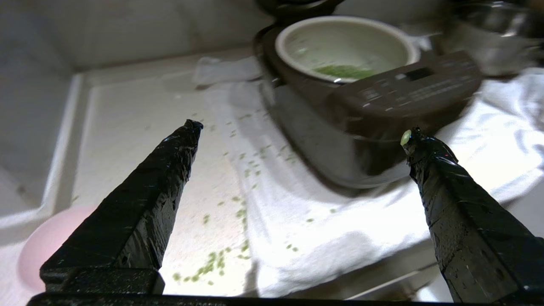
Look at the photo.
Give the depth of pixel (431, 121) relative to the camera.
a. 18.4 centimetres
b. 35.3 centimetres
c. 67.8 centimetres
b.
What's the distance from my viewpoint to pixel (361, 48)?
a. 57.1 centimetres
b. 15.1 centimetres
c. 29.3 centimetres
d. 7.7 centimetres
a.
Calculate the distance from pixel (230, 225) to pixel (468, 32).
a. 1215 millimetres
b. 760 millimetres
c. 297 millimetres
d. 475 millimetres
b.
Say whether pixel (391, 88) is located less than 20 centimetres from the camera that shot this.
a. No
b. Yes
a.
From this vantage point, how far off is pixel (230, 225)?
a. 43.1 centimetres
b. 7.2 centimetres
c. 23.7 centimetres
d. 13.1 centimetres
a.
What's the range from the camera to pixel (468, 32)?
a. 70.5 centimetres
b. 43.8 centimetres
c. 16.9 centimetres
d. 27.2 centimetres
a.
